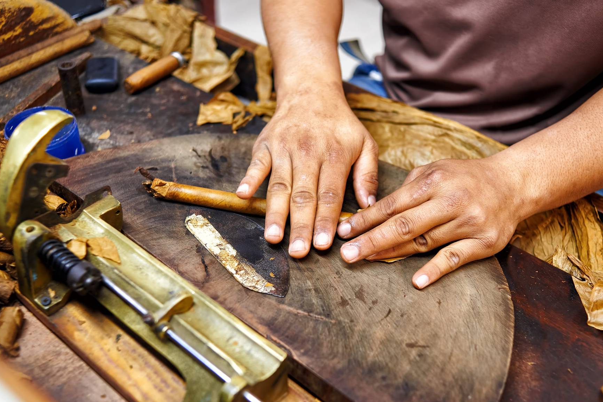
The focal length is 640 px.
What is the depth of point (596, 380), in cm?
46.5
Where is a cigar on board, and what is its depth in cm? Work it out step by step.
Location: (208, 196)
Opposite edges: (144, 183), (351, 216)
Apparent size = √((351 - 144)² + (216 - 183)²) = 210 px
Actual size ≈ 17.6 cm
Distance from the camera = focal length × actual size / apparent size = 640 × 17.6 / 210 = 53.6 cm
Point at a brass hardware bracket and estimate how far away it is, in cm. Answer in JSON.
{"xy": [147, 287], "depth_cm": 44.5}
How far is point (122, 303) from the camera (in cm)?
44.5
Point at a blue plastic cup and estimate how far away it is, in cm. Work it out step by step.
Location: (59, 140)
Opposite edges: (13, 116), (84, 147)
Apparent size = √((84 - 13)² + (147 - 116)²) = 77 px
Actual size ≈ 7.1 cm
Distance from the camera = focal length × actual size / apparent size = 640 × 7.1 / 77 = 59.0 cm
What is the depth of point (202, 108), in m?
0.697
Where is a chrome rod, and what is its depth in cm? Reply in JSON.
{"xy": [181, 343], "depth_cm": 41.5}
